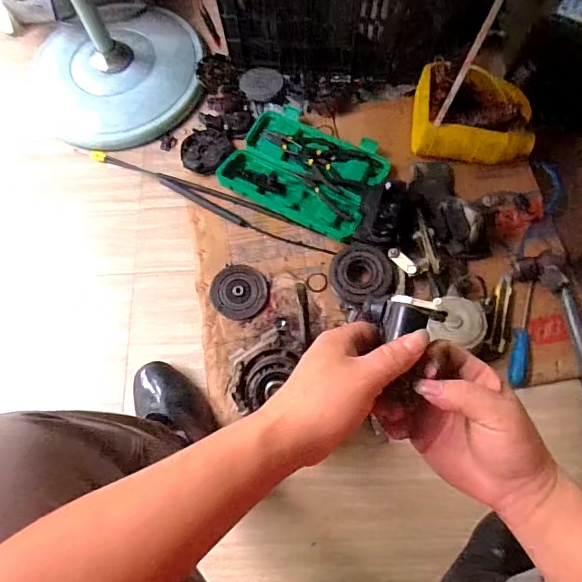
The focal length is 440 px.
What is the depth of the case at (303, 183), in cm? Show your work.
Edge pixels: (231, 153), (362, 221)
True size ~ 29.8 cm
Size in the image = sqrt((362 - 231)**2 + (221 - 153)**2) = 148 px
Depth = focal length * true size / size in the image = 440 * 29.8 / 148 = 88.6 cm
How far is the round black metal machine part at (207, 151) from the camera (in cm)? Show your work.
Edge pixels: (180, 148), (235, 148)
True size ~ 11.6 cm
Size in the image = 235 - 180 = 55 px
Depth = focal length * true size / size in the image = 440 * 11.6 / 55 = 92.8 cm
